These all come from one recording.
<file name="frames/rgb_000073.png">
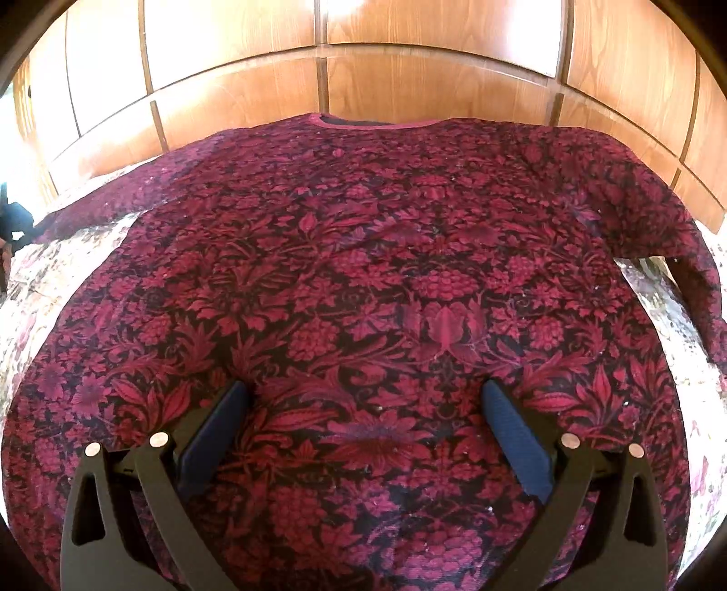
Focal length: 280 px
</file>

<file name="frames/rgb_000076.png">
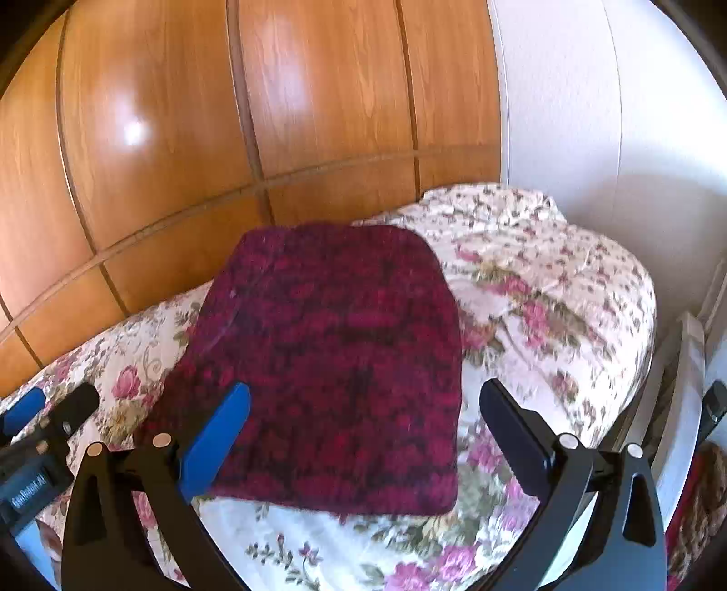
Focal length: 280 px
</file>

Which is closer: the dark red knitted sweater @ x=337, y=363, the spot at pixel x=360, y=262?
dark red knitted sweater @ x=337, y=363
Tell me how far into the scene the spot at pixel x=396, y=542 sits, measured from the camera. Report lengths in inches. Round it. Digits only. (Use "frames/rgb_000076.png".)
6
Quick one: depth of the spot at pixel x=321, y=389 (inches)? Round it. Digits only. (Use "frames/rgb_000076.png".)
7
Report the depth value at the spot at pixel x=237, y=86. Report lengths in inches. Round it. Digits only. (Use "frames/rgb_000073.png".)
14
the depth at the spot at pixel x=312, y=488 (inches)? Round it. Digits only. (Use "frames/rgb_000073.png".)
3
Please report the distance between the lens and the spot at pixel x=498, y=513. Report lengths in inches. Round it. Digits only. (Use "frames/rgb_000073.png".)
3
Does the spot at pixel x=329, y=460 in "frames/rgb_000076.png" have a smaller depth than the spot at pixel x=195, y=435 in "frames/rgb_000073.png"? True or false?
False
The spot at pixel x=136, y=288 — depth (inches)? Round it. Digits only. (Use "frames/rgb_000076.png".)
19
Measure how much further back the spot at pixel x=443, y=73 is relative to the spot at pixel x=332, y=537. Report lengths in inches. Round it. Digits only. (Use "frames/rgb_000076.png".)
16
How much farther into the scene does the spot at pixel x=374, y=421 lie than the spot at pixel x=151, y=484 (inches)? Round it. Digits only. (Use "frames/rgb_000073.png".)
2
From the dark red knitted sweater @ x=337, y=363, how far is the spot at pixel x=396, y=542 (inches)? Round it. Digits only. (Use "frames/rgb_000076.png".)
6
